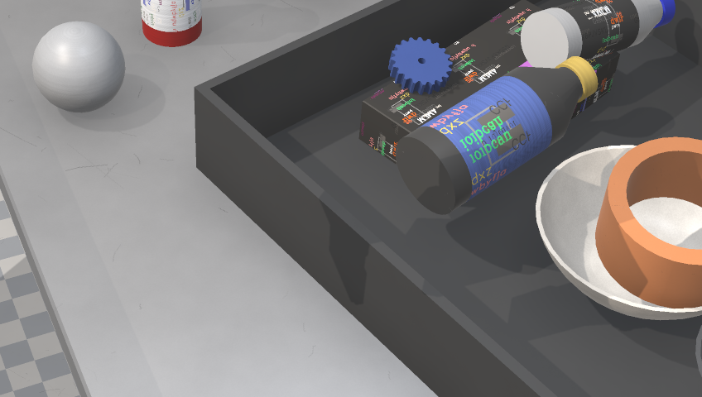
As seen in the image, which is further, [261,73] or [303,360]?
[261,73]

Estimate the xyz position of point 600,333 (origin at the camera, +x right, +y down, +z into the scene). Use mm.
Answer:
(162, 88, 834)

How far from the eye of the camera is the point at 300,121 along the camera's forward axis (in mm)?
962

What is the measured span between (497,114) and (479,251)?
100 mm

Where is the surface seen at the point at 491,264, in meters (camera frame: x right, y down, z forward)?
(0.095, 0.045, 0.872)

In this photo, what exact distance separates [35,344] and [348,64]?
1101 millimetres

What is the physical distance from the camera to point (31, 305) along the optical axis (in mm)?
1961

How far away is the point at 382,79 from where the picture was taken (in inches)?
39.49

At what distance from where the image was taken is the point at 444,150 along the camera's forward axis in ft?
2.682

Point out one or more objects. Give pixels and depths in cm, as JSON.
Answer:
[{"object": "gear", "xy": [420, 65], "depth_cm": 93.5}, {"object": "bottle", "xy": [590, 29], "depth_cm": 92.6}]

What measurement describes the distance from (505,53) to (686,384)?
297 millimetres

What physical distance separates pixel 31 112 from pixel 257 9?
213mm

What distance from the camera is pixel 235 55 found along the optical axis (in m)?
1.019

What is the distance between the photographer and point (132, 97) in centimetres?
97.5

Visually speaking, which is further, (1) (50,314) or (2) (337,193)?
(2) (337,193)

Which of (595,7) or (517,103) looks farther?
(595,7)

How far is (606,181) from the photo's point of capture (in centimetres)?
89.5

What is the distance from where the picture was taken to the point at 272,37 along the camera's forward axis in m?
1.038
